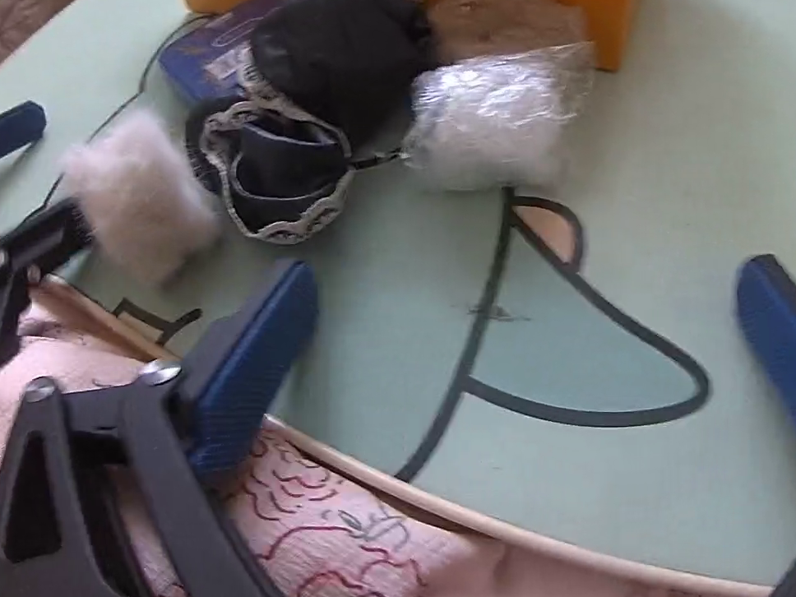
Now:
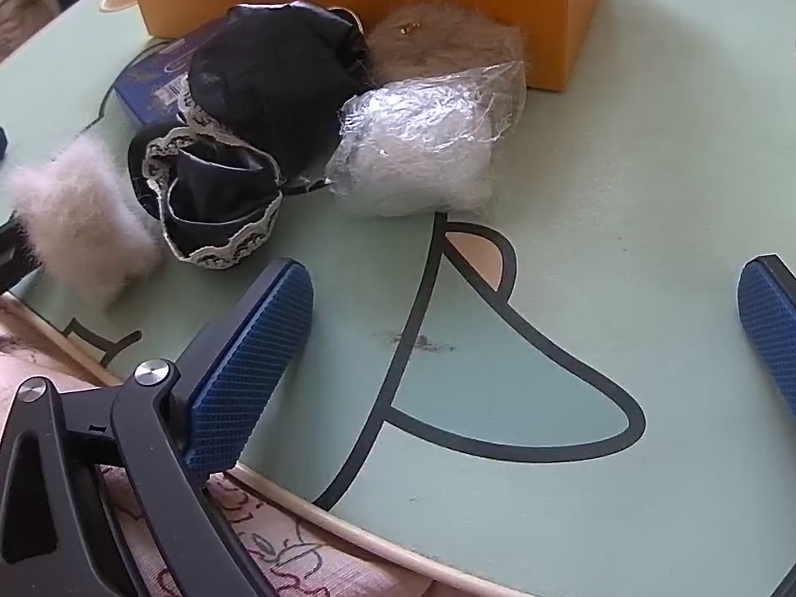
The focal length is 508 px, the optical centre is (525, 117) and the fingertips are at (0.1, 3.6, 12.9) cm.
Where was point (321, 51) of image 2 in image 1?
[389, 26]
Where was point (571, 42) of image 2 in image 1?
[625, 23]
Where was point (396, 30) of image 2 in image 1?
[458, 8]
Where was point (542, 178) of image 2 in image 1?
[604, 155]
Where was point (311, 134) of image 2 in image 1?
[375, 109]
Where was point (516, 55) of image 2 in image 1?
[580, 35]
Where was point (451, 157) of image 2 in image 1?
[528, 133]
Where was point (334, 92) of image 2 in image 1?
[401, 67]
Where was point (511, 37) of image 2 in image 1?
[574, 17]
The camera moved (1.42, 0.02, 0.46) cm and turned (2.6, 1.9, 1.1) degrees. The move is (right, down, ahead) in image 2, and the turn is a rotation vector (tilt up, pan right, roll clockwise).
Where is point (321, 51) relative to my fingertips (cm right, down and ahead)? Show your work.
Same point in image 1: (389, 26)
Lens distortion: too large to triangulate
Depth ≈ 13.4 cm
Right of the camera ≈ -5.8 cm
Down from the camera ≈ -1.9 cm
Offset = (right, down, depth) − fingertips = (-5.8, -1.9, 13.4) − (0.1, 3.6, 12.9) = (-5.9, -5.5, 0.5) cm
Would closing now pinch that exact spot? no
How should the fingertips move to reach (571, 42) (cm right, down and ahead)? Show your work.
Same point in image 1: (625, 23)
Lens distortion: too large to triangulate
Depth ≈ 17.8 cm
Right of the camera = (x − centre x) × depth ÷ focal length = (571 − 525) × 17.8 ÷ 508 = 1.6 cm
Down from the camera = (y − centre y) × depth ÷ focal length = (42 − 117) × 17.8 ÷ 508 = -2.6 cm
Offset = (right, down, depth) − fingertips = (1.6, -2.6, 17.8) − (0.1, 3.6, 12.9) = (1.5, -6.2, 4.9) cm
Would closing now pinch that exact spot? no
